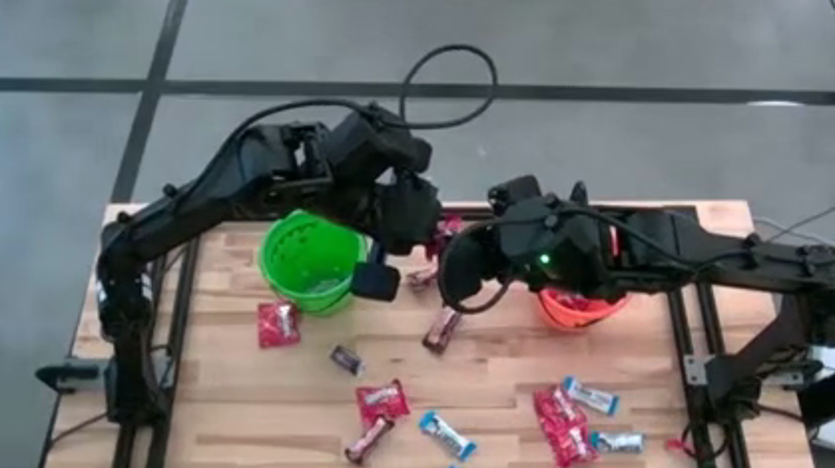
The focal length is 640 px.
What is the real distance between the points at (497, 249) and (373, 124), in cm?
18.3
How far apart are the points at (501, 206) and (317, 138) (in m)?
0.189
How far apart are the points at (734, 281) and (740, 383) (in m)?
0.324
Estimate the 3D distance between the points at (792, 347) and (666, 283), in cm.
29.1
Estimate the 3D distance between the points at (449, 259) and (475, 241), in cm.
3.5
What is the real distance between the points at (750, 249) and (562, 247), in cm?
19.6
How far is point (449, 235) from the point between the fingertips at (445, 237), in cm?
1.7
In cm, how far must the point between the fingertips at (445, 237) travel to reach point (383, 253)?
8.0
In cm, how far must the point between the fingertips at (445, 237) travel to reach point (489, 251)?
9.1
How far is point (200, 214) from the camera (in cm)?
60.8
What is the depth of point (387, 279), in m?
0.694
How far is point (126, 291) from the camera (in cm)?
66.9
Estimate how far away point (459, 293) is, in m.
0.632
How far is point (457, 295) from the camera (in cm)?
63.3
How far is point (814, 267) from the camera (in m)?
0.605
